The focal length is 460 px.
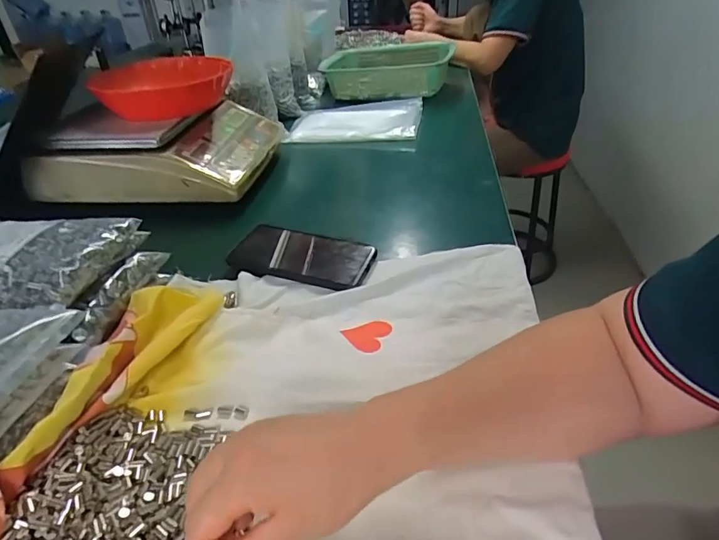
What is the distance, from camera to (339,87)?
3.318 feet

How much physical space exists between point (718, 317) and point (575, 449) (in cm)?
11.7

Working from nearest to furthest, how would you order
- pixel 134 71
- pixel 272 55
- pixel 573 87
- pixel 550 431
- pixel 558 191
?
pixel 550 431
pixel 134 71
pixel 272 55
pixel 573 87
pixel 558 191

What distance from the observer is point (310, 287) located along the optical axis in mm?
499

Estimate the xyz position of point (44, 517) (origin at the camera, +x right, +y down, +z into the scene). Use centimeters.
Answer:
(-19.9, 15.6, 29.2)

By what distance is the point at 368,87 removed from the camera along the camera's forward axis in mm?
1019

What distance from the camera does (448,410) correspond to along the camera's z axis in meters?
0.28

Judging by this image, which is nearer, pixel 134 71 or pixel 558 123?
pixel 134 71

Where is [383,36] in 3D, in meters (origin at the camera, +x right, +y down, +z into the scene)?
(0.074, -0.739, 1.463)

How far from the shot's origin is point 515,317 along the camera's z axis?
17.20 inches

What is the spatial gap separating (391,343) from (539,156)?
3.509ft

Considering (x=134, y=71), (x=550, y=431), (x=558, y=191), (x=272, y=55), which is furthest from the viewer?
(x=558, y=191)

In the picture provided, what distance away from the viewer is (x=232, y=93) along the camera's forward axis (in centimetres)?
83.4

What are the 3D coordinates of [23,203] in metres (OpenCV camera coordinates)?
(-0.482, -0.095, 0.664)

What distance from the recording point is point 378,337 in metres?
0.43

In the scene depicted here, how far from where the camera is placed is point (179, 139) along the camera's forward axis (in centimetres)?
64.4

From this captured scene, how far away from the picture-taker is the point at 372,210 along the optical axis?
1014mm

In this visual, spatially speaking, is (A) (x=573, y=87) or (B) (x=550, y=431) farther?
(A) (x=573, y=87)

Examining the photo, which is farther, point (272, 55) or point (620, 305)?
point (272, 55)

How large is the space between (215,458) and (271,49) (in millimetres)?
873

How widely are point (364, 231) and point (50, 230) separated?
715 mm

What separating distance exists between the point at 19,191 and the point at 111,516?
559 millimetres

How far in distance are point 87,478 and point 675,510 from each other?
1.612ft
